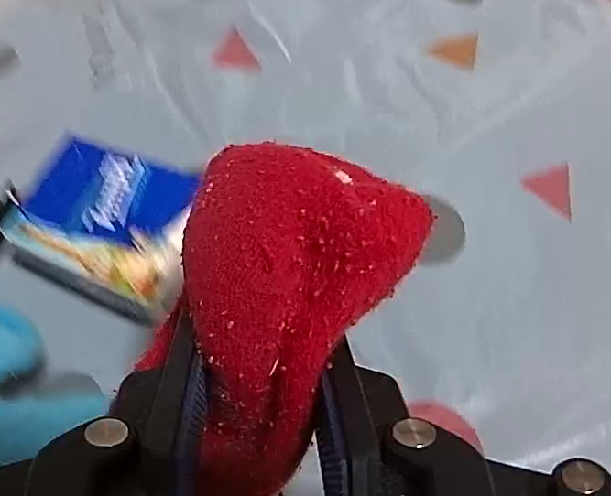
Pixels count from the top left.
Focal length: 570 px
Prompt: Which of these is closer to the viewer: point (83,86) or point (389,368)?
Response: point (389,368)

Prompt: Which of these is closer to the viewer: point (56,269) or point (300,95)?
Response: point (56,269)

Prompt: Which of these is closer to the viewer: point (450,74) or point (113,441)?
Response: point (113,441)

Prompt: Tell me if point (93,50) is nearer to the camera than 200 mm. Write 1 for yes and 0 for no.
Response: 0

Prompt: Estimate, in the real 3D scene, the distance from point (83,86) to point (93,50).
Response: 26 mm

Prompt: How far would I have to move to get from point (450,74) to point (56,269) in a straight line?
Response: 193 mm

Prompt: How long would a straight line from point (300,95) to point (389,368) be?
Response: 130 mm

